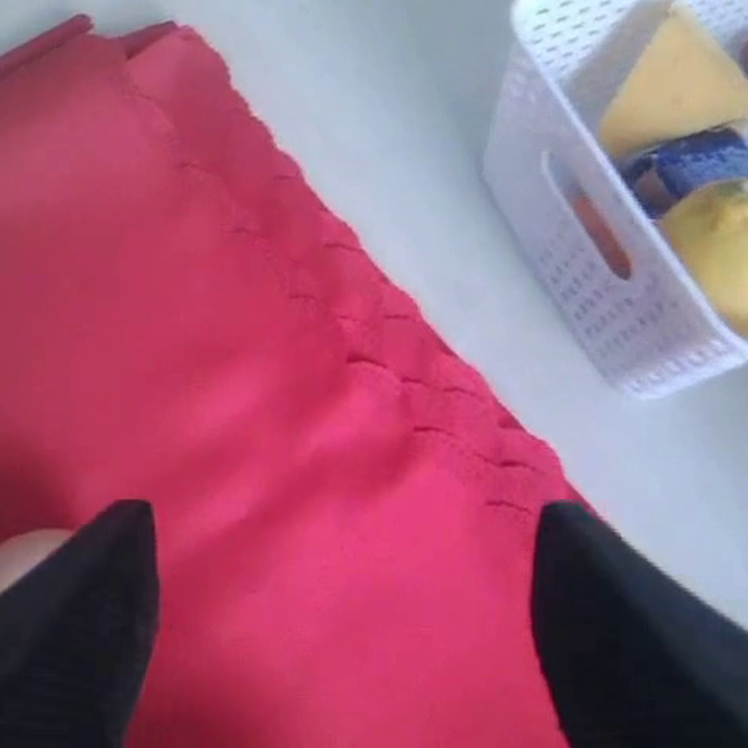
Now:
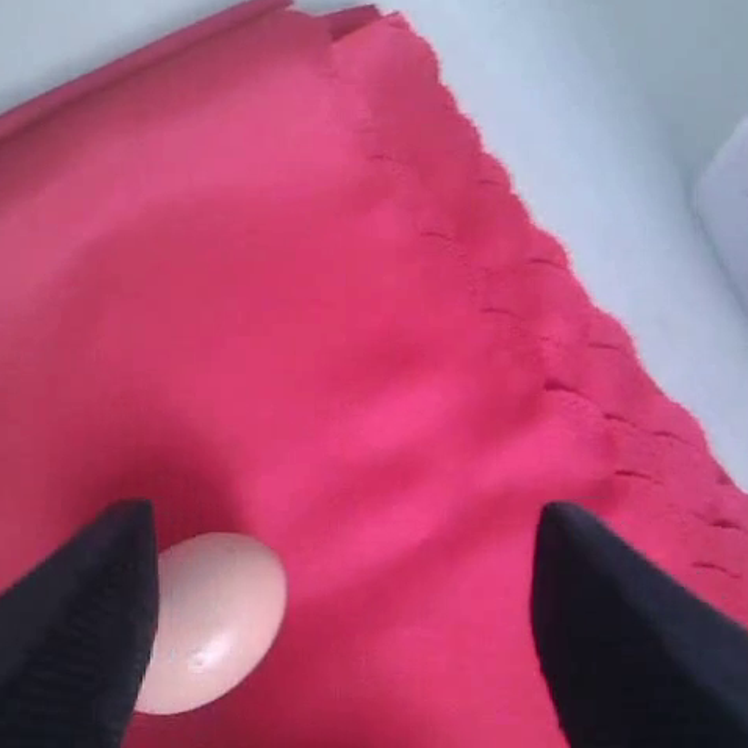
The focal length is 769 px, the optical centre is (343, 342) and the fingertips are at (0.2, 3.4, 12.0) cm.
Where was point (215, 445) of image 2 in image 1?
[50, 448]
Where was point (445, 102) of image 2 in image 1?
[238, 107]
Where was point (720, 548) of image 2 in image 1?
[508, 485]
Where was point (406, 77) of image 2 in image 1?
[201, 87]
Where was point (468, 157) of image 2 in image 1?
[264, 156]
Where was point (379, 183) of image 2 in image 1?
[186, 189]
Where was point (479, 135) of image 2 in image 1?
[271, 134]
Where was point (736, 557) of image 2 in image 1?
[523, 492]
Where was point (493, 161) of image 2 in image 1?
[286, 157]
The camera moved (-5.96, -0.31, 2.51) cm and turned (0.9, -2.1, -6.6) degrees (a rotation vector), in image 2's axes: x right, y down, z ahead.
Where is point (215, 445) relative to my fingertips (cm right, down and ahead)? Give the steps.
In image 1: (50, 448)
Lens distortion: small
Corrected for the turn = (50, 448) rotated by (-0.9, 2.1, 6.6) degrees = (71, 426)
Parallax in x = 71 − 215 = -144 px
Pixels from centre = 71 − 343 = -272 px
Depth = (focal length × move right − pixels from centre × move ahead) / parallax = (769 × (-5.96) − (-272) × 2.51) / (-144) = (-4583.24 − (-682.72)) / (-144) = -3900.52 / (-144) = 27.1 cm
Right of the camera = (x − centre x) × depth / focal length = (215 − 343) × 27.1 / 769 = -4.5 cm
Down from the camera = (y − centre y) × depth / focal length = (445 − 342) × 27.1 / 769 = 3.6 cm
Offset = (right, down, depth) − fingertips = (-4.5, 3.6, 27.1) − (0.2, 3.4, 12.0) = (-4.7, 0.2, 15.1) cm
Would the fingertips close on that exact spot? no
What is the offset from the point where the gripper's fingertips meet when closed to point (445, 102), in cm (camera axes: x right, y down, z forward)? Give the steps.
In image 1: (238, 107)
Lens distortion: small
Corrected for the turn = (238, 107) rotated by (-0.9, 2.1, 6.6) degrees = (294, 112)
Parallax in x = 294 − 445 = -151 px
Pixels from centre = 294 − 343 = -49 px
Depth = (focal length × move right − pixels from centre × move ahead) / parallax = (769 × (-5.96) − (-49) × 2.51) / (-151) = (-4583.24 − (-122.99)) / (-151) = -4460.25 / (-151) = 29.5 cm
Right of the camera = (x − centre x) × depth / focal length = (445 − 343) × 29.5 / 769 = 3.9 cm
Down from the camera = (y − centre y) × depth / focal length = (102 − 342) × 29.5 / 769 = -9.2 cm
Offset = (right, down, depth) − fingertips = (3.9, -9.2, 29.5) − (0.2, 3.4, 12.0) = (3.7, -12.6, 17.5) cm
Would the fingertips close on that exact spot? no
